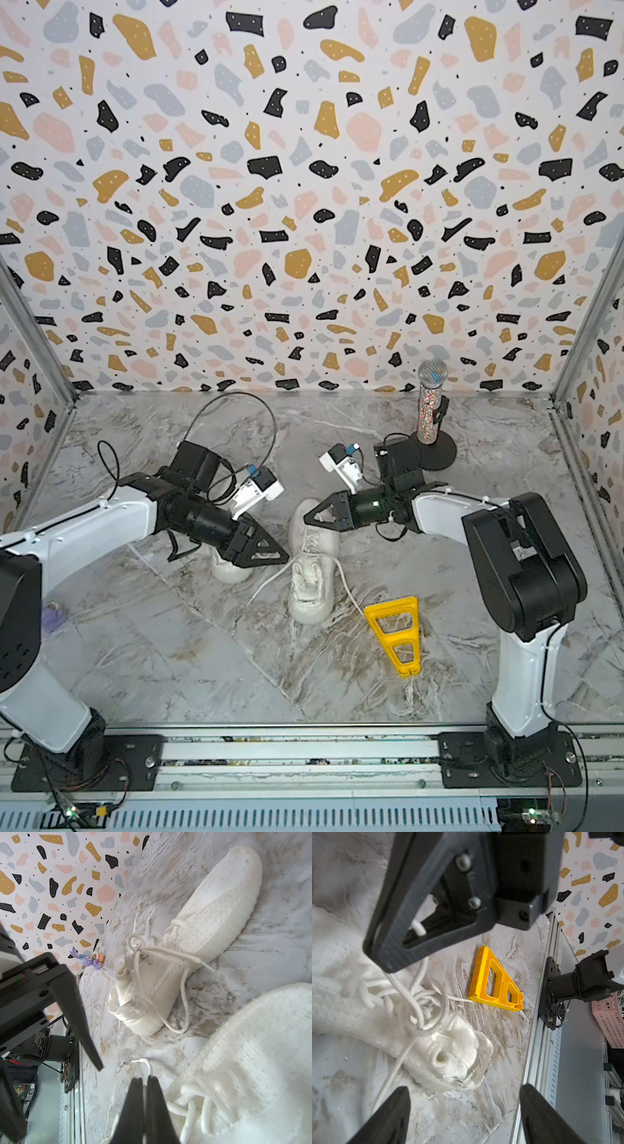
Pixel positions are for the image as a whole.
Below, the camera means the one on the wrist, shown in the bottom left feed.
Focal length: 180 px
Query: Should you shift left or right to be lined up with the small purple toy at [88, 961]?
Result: left
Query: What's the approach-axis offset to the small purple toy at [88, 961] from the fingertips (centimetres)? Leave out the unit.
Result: 40.5
